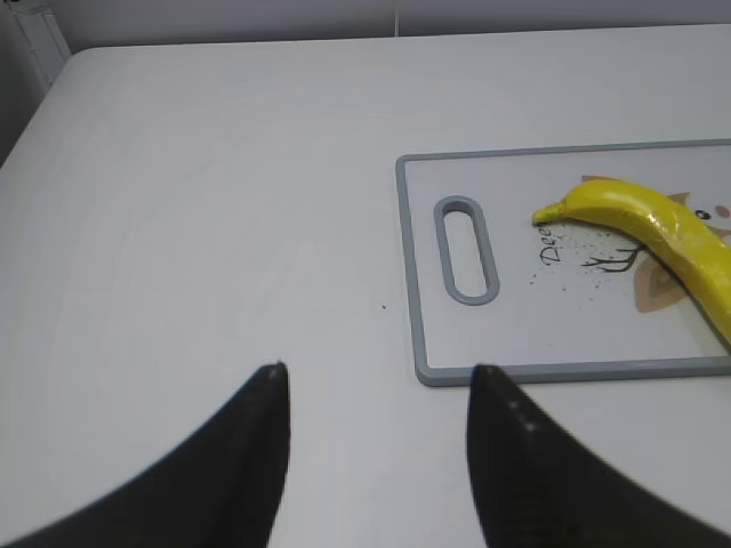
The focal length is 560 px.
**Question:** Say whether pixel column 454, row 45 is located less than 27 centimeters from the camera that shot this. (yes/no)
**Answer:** No.

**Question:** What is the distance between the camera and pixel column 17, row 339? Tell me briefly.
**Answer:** 41.0 centimeters or so.

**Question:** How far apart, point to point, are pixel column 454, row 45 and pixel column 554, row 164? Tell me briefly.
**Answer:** Roughly 22.3 centimeters in a straight line.

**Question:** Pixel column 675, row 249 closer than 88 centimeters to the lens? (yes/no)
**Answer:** Yes.

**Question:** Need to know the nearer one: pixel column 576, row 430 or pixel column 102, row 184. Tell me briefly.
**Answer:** I'd say pixel column 576, row 430.

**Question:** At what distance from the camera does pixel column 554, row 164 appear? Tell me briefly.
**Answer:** 49.0 centimeters, roughly.

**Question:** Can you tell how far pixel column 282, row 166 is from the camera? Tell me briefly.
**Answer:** 51.8 centimeters or so.

